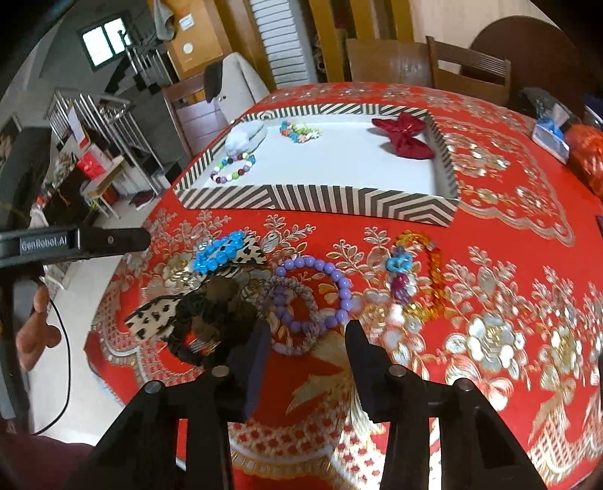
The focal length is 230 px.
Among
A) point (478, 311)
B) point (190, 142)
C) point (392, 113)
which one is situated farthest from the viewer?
point (190, 142)

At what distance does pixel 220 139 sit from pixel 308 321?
0.321 m

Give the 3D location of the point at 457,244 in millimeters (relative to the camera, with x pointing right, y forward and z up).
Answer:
(142, 182, 22)

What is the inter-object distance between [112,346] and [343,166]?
1.184ft

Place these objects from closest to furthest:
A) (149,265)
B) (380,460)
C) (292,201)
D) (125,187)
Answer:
(380,460) → (292,201) → (149,265) → (125,187)

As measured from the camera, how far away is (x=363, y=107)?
29.9 cm

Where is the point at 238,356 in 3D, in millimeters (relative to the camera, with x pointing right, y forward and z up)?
(-27, 89, -37)

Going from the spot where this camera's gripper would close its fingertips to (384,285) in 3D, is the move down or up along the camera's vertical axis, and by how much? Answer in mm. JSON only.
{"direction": "up", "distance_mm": 22}

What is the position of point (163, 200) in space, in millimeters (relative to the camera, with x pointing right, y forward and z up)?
(-236, 328, 113)

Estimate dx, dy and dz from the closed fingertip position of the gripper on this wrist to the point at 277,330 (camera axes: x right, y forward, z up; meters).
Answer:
(-0.022, 0.046, -0.012)

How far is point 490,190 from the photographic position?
0.676 feet

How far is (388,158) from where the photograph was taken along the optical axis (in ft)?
0.852

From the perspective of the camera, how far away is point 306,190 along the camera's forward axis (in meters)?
0.204

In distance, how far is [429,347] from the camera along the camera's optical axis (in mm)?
144

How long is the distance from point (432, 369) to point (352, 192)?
0.156m

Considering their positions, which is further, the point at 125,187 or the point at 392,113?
the point at 125,187

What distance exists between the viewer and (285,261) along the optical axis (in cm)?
19.8

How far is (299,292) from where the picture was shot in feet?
0.618

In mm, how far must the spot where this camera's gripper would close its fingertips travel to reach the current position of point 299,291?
62

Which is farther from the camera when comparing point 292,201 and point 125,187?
point 125,187

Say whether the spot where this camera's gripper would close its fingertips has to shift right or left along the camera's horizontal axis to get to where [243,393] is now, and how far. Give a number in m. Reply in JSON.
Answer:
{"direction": "left", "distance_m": 0.022}

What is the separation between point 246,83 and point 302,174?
30.07 inches

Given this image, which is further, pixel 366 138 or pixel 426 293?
pixel 366 138

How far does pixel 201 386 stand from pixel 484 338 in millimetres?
189

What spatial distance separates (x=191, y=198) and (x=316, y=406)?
26.8cm

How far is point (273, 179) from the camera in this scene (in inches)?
10.94

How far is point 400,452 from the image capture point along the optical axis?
0.139 ft
